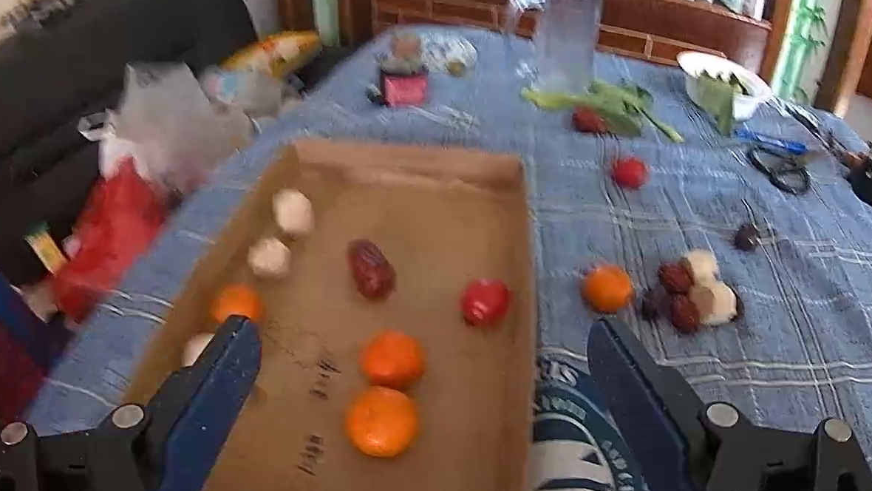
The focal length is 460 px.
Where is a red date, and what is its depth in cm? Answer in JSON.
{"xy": [371, 268], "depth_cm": 28.4}
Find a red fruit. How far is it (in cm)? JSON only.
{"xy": [485, 301], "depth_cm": 26.4}
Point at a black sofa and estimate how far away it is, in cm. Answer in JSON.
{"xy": [96, 66], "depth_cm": 82.4}
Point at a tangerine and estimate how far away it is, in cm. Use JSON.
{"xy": [607, 288], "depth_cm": 27.4}
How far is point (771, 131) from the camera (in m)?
0.488
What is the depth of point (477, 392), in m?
0.236
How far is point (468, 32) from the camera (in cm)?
71.3
